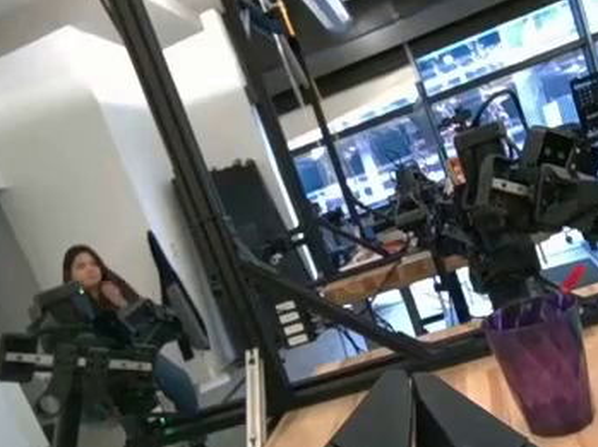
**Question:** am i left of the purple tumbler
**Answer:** yes

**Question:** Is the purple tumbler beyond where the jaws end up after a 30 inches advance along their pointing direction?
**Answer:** no

